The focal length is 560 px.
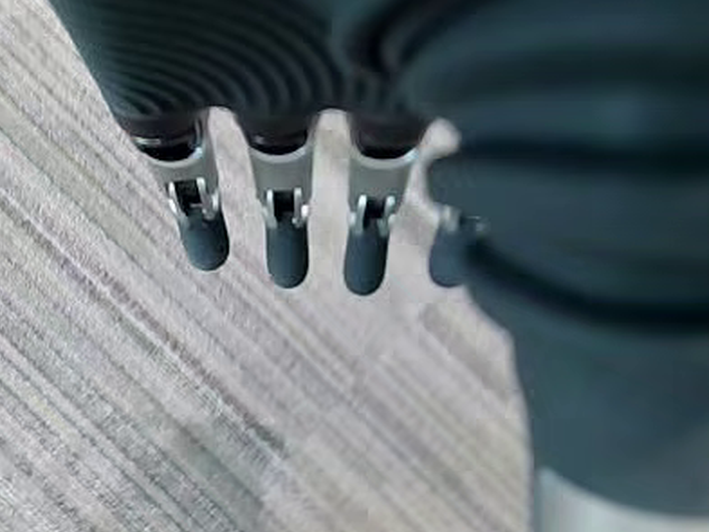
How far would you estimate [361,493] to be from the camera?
0.45m

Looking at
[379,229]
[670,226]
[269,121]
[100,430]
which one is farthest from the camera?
[100,430]

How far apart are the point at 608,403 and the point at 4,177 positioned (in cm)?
54.5

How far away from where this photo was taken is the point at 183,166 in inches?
6.10

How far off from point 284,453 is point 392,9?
43.1cm

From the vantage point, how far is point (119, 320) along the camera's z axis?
0.47m

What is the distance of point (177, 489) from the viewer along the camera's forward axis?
1.394ft

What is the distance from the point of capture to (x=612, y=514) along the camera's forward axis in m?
0.06

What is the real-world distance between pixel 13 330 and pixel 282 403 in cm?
21.6

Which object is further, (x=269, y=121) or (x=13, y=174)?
(x=13, y=174)

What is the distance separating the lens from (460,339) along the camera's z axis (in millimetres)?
507

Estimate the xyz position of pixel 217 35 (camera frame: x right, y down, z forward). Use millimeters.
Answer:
(-18, -29, 80)

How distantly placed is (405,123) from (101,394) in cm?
41.0

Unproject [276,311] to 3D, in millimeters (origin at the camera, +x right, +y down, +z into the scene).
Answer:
(-67, 40, 490)

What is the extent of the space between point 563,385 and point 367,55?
0.04 meters

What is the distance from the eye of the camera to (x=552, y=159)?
0.06m

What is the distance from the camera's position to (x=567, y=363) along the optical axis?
0.06 metres

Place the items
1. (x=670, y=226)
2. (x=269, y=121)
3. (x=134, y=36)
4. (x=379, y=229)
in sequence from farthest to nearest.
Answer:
(x=379, y=229) → (x=269, y=121) → (x=134, y=36) → (x=670, y=226)

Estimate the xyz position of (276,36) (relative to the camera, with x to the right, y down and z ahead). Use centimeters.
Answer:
(-1.0, -2.8, 7.8)

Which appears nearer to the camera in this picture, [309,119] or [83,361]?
[309,119]

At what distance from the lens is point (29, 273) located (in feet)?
1.54
